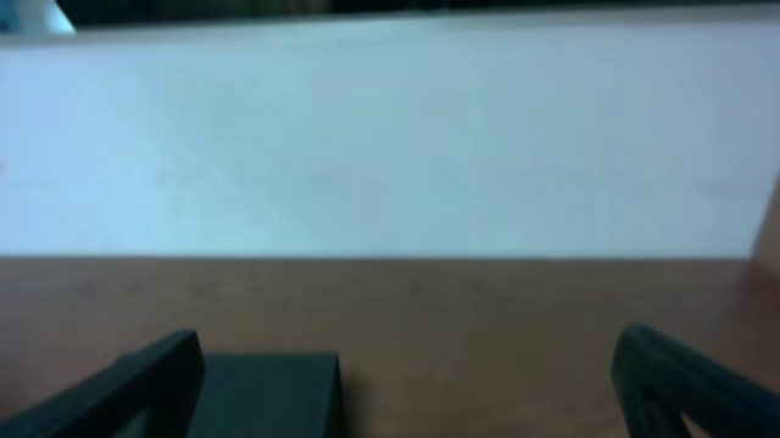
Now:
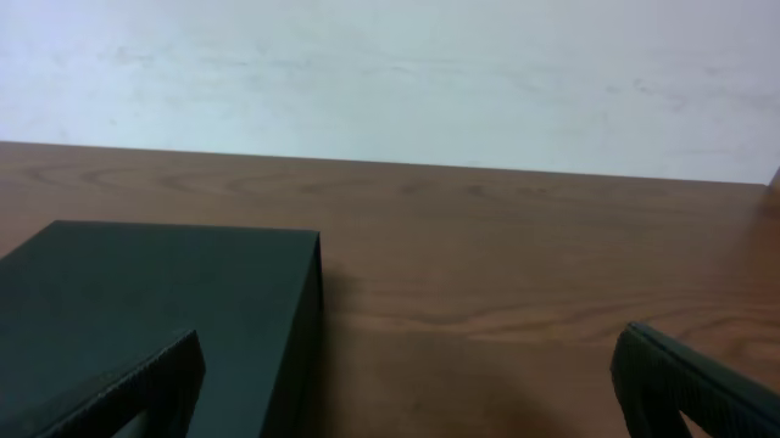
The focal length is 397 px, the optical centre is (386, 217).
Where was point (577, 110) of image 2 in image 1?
[560, 202]
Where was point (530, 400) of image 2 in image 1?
out of view
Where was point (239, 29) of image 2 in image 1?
[259, 153]
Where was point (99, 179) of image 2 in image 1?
[136, 289]
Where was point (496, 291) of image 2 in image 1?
[497, 389]
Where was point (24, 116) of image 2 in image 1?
[72, 232]
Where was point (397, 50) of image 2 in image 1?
[397, 163]
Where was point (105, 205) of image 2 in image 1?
[143, 316]
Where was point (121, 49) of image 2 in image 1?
[158, 173]
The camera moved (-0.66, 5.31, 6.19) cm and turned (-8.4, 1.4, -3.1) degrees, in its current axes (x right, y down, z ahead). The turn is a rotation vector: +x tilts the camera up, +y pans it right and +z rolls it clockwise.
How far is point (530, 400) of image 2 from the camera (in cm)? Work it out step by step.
Match in image 1: out of view, so can't triangulate
Depth ~ 27.1 cm
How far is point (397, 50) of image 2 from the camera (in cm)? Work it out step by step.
Match in image 1: (397, 163)
Lens distortion: small
With the camera's turn undone = (397, 163) rotated by (8.4, -1.4, 3.1) degrees = (392, 103)
Shift in y = 103 - 50 = 53 px
Pixels from centre = 103 - 217 = -114 px
Depth = (focal length * move down - pixels from centre * move ahead) / shift = (397 * 5.31 - (-114) * 6.19) / 53 = (2108.07 - (-705.66)) / 53 = 2813.73 / 53 = 53.1 cm
